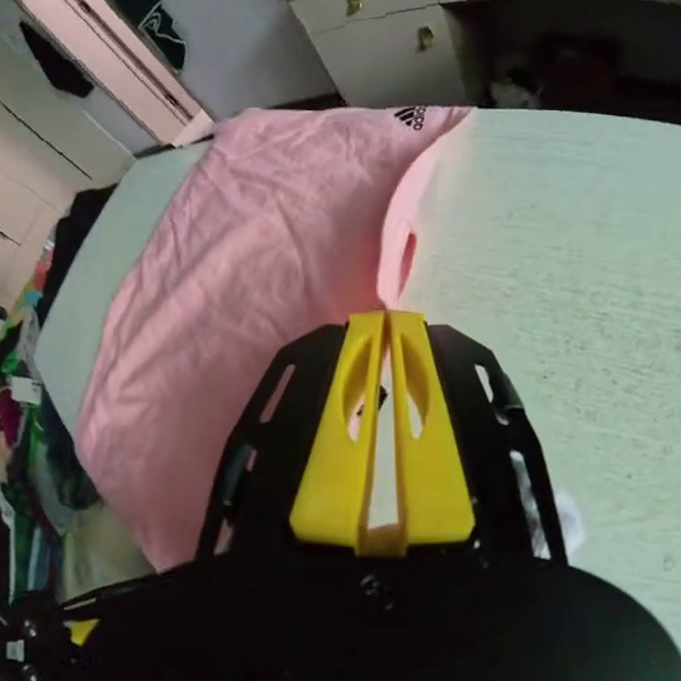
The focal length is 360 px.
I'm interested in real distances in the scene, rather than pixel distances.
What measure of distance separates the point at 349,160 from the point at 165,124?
257.0 centimetres

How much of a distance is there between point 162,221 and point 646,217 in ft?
1.460

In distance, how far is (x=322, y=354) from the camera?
9.8 cm

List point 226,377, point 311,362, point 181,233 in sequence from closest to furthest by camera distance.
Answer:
point 311,362 → point 226,377 → point 181,233

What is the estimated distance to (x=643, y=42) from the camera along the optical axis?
59.3 cm

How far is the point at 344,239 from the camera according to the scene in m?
0.240

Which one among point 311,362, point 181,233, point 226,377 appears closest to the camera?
point 311,362

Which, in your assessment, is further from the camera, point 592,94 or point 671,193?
point 592,94

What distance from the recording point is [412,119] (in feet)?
0.825

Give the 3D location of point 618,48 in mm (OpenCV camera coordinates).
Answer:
(848, -922, 661)

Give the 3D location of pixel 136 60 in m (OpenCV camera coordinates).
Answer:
(-1.410, -1.757, 1.704)

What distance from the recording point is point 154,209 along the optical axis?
0.408 m

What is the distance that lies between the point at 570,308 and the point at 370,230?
135mm

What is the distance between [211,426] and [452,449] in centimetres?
21.0

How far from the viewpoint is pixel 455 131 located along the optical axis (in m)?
0.226

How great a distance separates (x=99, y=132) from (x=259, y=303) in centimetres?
301.2

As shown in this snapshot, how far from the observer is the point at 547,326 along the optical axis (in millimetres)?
164

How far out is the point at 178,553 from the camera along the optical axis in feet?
0.744

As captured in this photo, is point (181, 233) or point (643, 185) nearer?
point (643, 185)

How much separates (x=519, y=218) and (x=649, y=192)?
0.280 ft

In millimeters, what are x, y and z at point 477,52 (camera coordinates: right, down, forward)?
(357, -800, 747)

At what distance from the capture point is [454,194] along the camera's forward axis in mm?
214

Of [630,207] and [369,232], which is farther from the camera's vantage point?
[369,232]
